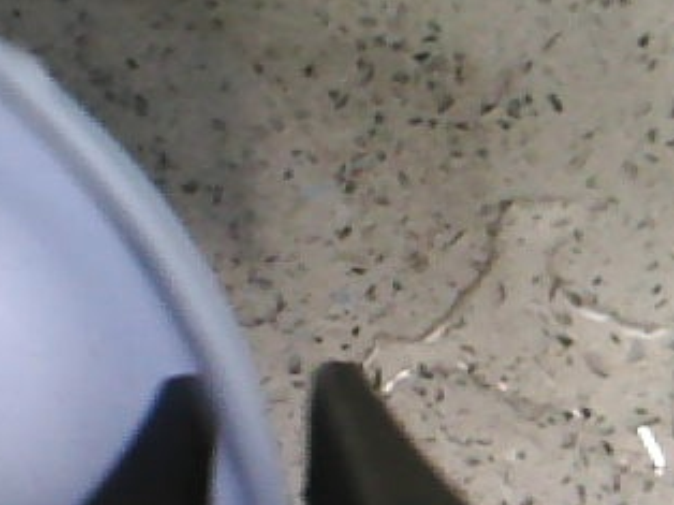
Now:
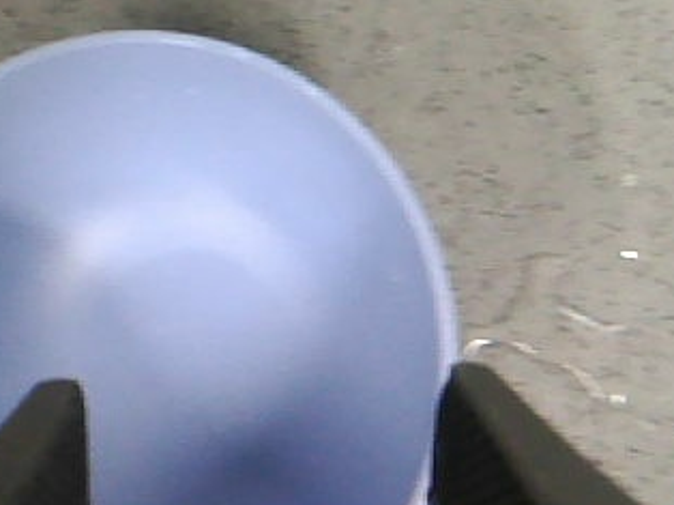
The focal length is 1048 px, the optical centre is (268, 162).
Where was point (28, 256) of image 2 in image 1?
out of view
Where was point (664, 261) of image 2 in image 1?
out of view
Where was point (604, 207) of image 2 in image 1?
[652, 99]
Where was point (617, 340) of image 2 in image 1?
[669, 356]
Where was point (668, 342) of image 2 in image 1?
out of view
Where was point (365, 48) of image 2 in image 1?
out of view
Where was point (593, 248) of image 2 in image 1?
[629, 181]
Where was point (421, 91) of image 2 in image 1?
out of view
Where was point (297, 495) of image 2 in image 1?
out of view
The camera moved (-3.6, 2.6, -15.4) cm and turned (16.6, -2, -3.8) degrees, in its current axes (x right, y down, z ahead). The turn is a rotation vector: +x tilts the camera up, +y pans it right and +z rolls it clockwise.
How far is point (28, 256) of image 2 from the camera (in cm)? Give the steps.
In image 1: out of view, so can't triangulate
Estimated depth ≈ 30.5 cm
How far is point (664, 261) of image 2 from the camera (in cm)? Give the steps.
In image 1: out of view, so can't triangulate
Estimated depth ≈ 29.5 cm
